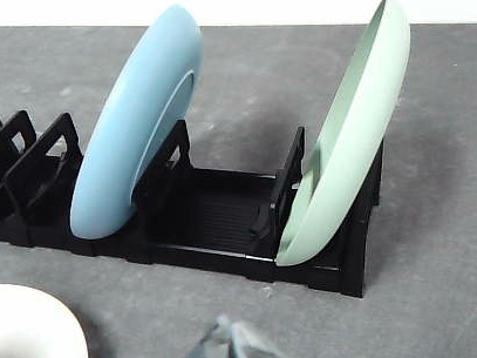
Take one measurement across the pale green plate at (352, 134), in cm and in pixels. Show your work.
Real size ≈ 16.6 cm
Edge pixels: (297, 263), (402, 12)
Size in pixels = √((402 - 297)² + (263 - 12)²) = 272 px
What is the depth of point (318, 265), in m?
0.399
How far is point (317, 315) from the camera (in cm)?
39.4
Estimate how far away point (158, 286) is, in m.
0.435
